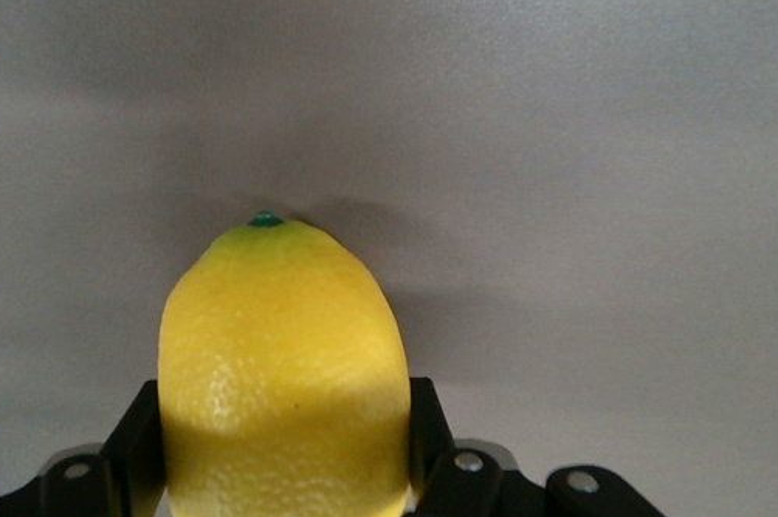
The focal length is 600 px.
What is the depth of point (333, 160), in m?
0.16
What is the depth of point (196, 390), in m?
0.13
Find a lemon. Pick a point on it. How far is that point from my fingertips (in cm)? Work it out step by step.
Where the fingertips would meet: at (288, 404), depth ≈ 16.4 cm
Lemon: at (284, 378), depth ≈ 12.5 cm
Ahead = object depth − fingertip depth = 12.5 − 16.4 = -3.9 cm
Right of the fingertips ≈ 0.2 cm
Down from the fingertips ≈ -2.0 cm
Distance = √(ahead² + right² + down²) = √((-3.9)² + 0.2² + (-2.0)²) = 4.4 cm
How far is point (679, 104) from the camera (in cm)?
15.2
